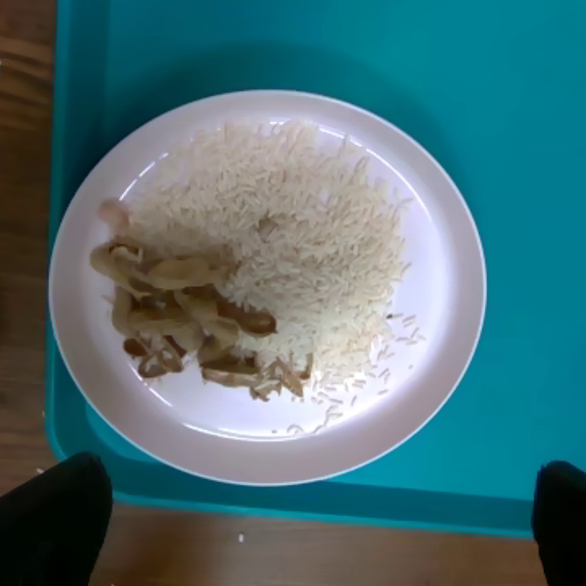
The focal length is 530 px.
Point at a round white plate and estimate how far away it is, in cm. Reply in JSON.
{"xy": [236, 440], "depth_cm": 26.9}
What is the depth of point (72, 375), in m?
0.23
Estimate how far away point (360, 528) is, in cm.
31.5
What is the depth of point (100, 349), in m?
0.23
